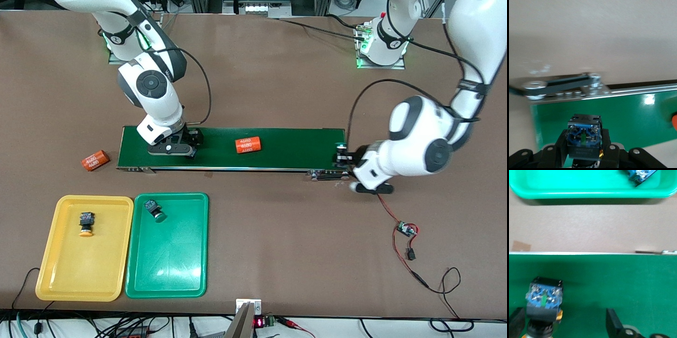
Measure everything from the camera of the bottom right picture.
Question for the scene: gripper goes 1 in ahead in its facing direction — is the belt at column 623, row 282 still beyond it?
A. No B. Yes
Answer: A
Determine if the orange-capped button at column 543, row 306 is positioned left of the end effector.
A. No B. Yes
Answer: B
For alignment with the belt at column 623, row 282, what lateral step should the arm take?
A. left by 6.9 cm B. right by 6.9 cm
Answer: B
